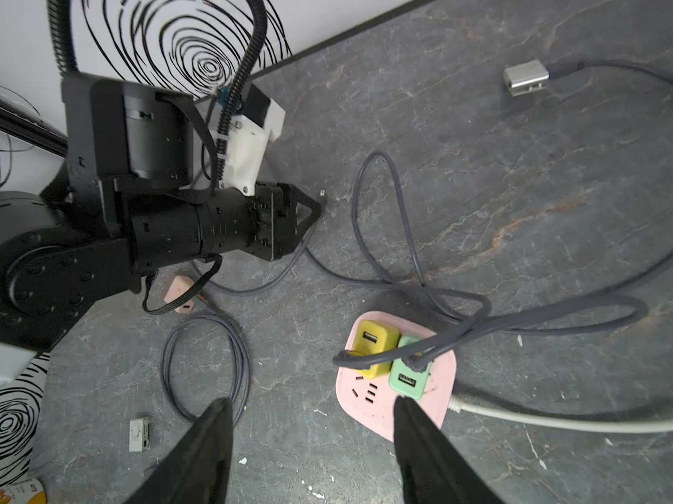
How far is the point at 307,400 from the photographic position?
1.039 feet

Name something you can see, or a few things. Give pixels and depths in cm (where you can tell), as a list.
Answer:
- yellow charger (374, 347)
- pink power strip (381, 406): 26.3 cm
- green charger (408, 370)
- small square player (139, 433): 37.5 cm
- pink player (179, 292)

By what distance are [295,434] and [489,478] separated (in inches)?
7.36

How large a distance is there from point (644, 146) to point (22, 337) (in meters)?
0.47

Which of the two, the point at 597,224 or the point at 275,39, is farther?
the point at 275,39

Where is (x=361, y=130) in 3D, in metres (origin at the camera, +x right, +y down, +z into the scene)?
(0.030, -0.145, 0.363)

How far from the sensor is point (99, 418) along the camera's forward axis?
423 mm

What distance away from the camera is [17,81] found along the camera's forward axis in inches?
18.76

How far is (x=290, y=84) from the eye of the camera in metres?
0.42

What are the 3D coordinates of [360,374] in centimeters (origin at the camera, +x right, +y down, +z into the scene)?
(2.2, 11.0, 27.5)

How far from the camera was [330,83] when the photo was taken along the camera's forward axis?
39.6cm

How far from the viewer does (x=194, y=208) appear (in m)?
0.22

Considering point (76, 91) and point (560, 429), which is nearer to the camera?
point (76, 91)

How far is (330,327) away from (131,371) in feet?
1.12

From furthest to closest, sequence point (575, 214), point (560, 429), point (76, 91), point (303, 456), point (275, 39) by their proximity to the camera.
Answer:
point (275, 39) > point (303, 456) > point (575, 214) > point (560, 429) > point (76, 91)

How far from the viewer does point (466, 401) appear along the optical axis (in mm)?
269

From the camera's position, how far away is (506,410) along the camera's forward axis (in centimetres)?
25.6

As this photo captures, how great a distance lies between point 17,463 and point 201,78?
30.24 inches
